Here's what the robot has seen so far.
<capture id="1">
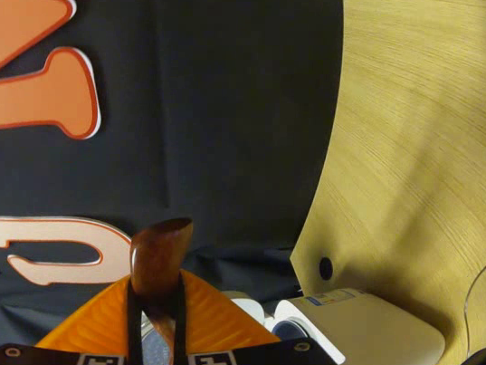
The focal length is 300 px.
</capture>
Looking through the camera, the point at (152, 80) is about 30 centimeters away.
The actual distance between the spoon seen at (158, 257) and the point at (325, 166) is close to 51 centimeters.
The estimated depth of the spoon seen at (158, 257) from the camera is 11 centimeters.
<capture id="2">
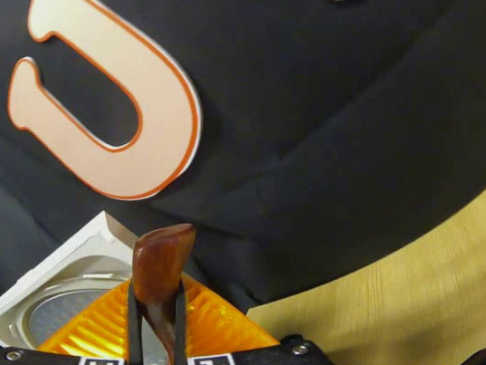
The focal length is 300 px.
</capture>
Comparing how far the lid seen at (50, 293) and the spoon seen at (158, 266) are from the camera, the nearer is the spoon.
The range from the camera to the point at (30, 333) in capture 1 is 63 centimeters.
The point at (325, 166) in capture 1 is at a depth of 57 centimeters.
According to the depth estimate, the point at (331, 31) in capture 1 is 35 centimeters from the camera.
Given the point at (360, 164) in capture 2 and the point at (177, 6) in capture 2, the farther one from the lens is the point at (360, 164) in capture 2.
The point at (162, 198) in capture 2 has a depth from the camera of 39 centimeters.
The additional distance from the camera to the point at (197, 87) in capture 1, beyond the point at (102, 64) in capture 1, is 6 centimeters.
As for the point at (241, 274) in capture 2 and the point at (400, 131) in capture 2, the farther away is the point at (241, 274) in capture 2.
